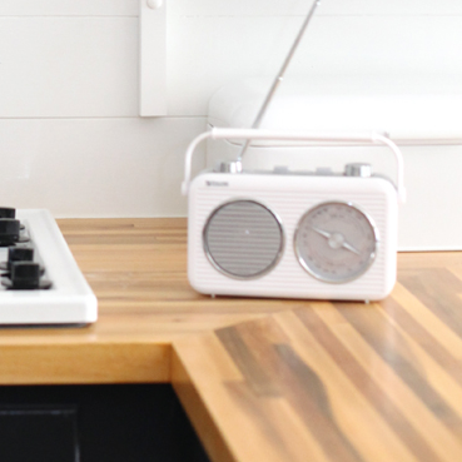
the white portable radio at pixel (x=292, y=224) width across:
0.8 ft
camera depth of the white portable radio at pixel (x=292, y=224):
7.5 ft
